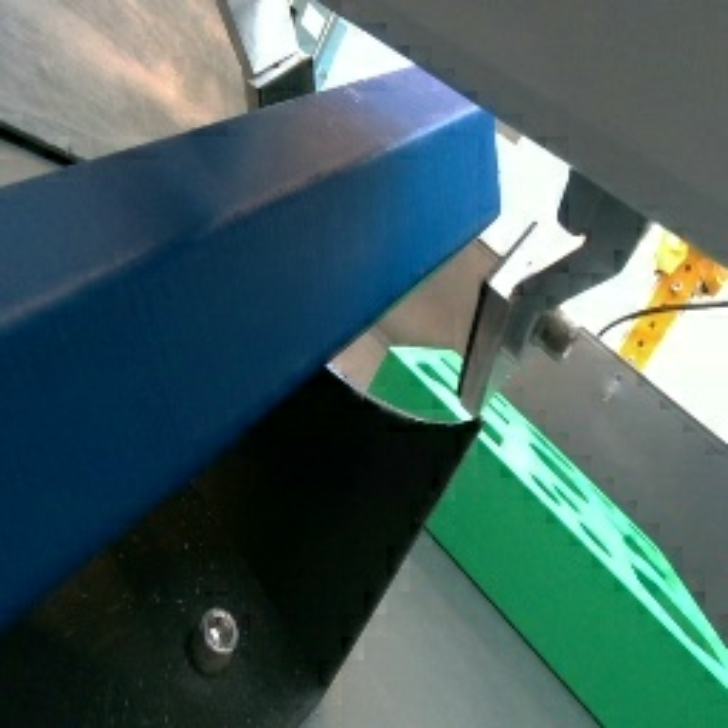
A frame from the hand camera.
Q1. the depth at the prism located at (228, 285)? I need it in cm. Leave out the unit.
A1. 7.3

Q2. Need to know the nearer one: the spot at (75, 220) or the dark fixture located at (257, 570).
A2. spot at (75, 220)

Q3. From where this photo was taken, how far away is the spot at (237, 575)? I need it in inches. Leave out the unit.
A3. 5.0

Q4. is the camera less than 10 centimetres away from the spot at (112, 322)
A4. yes

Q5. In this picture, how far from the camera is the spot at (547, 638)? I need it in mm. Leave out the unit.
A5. 225

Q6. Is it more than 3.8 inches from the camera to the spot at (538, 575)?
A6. yes

